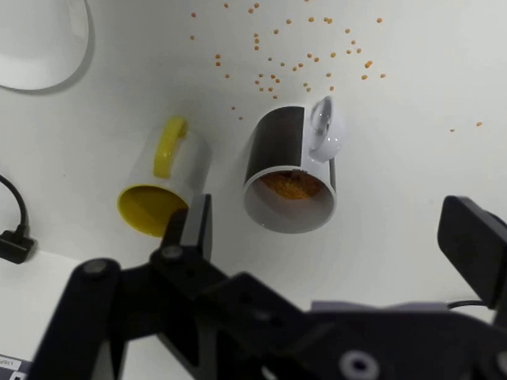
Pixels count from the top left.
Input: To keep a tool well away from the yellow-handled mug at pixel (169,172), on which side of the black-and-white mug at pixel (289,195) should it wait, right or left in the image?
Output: right
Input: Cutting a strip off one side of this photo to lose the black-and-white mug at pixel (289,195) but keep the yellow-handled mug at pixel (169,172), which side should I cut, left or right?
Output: right
